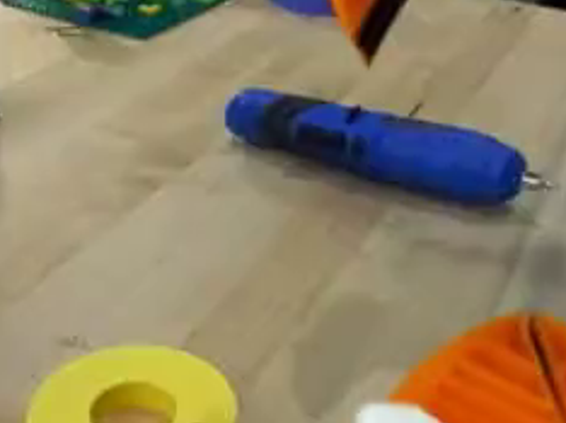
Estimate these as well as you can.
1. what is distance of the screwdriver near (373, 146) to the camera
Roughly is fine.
Estimated at 57 cm.
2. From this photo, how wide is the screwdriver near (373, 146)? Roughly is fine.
5 cm
